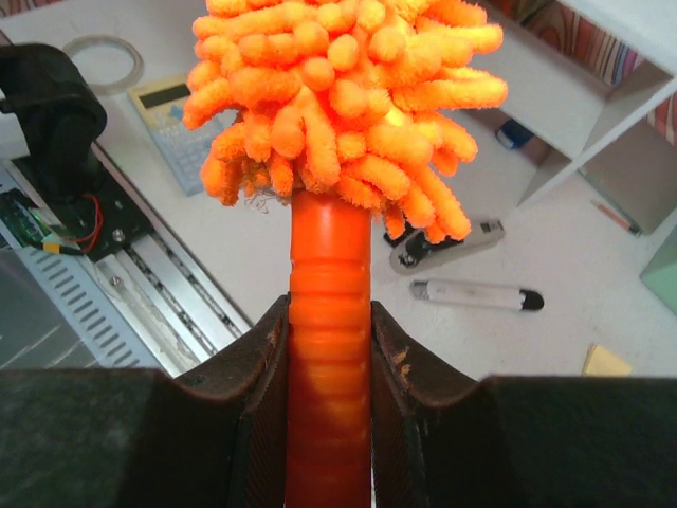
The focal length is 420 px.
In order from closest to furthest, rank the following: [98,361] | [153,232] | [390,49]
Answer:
[390,49], [98,361], [153,232]

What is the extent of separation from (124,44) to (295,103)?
1.847 feet

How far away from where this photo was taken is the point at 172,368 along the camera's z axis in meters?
0.400

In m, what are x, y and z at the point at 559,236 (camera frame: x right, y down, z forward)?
(0.309, -0.031, 0.580)

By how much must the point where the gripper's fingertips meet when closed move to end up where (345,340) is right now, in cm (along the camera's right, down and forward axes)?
(0.4, 0.5, -3.6)

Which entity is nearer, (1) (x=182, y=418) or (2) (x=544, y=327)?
(1) (x=182, y=418)

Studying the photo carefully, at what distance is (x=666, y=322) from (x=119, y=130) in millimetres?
747

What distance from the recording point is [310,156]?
10.4cm

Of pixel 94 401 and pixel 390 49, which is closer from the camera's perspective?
pixel 94 401

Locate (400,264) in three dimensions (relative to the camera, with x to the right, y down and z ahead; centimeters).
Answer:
(7.4, 0.6, 49.6)

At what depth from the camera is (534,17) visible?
0.657 meters

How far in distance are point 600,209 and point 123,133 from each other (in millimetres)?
662

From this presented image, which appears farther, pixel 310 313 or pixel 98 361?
pixel 98 361

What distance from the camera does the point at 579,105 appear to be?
0.513 meters

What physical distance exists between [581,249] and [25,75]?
65.3cm

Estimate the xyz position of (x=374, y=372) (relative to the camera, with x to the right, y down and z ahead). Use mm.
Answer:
(10, 29, 107)

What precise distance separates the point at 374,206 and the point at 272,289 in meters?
0.356

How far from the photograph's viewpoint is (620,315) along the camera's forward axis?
54.8 cm

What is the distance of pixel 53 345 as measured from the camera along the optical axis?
386 mm

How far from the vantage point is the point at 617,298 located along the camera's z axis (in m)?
0.558

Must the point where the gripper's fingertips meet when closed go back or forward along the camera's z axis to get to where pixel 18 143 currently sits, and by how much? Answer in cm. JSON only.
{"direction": "forward", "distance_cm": 19.1}

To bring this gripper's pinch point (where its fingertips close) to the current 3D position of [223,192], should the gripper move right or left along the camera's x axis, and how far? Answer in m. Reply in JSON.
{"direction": "left", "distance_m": 0.031}

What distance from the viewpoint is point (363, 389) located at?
11.5 centimetres

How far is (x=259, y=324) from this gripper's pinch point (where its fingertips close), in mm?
39

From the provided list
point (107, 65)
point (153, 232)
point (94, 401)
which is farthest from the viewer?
point (107, 65)

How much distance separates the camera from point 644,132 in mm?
701

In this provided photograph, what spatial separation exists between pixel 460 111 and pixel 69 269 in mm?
560
